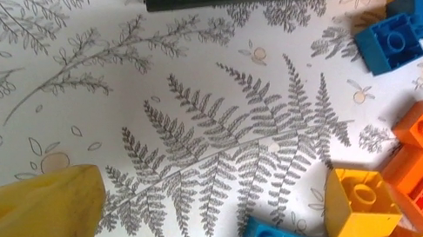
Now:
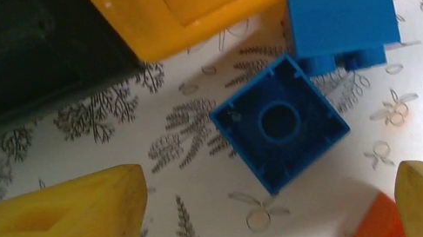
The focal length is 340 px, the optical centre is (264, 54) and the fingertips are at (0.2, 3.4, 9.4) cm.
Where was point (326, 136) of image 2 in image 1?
[415, 54]
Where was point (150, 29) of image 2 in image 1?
out of view
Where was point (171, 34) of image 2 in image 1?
out of view
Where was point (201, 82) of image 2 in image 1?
[343, 20]
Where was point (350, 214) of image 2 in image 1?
[402, 108]
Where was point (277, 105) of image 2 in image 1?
[395, 34]
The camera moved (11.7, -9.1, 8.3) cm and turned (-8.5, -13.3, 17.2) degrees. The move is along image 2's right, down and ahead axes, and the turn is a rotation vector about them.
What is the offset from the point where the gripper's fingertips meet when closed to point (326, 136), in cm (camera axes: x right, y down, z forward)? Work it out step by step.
In image 1: (415, 54)
Lens distortion: small
Without the rotation = (415, 54) rotated by (8.5, 13.3, -17.2) degrees = (510, -66)
Parallax in y = -66 - 136 = -202 px
Pixels from centre = -66 - 54 = -120 px
Depth = (focal length * move down - pixels from centre * move ahead) / parallax = (340 * (-9.1) - (-120) * 8.3) / (-202) = (-3094 - (-996)) / (-202) = -2098 / (-202) = 10.4 cm
Right of the camera = (x - centre x) * depth / focal length = (326 - 264) * 10.4 / 340 = 1.9 cm
Down from the camera = (y - centre y) * depth / focal length = (136 - 54) * 10.4 / 340 = 2.5 cm
From the fingertips = (right, down, depth) - fingertips = (1.9, 2.5, 10.4) - (0.2, 3.4, 9.4) = (1.7, -0.9, 1.0) cm
Between the fingers? maybe
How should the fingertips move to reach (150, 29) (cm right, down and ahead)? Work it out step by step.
In image 1: out of view, so can't triangulate
Depth by eye: about 9.2 cm
Right of the camera = (x - centre x) * depth / focal length = (150 - 264) * 9.2 / 340 = -3.1 cm
Down from the camera = (y - centre y) * depth / focal length = (29 - 54) * 9.2 / 340 = -0.7 cm
From the fingertips = (right, down, depth) - fingertips = (-3.1, -0.7, 9.2) - (0.2, 3.4, 9.4) = (-3.3, -4.1, -0.2) cm
Between the fingers? no
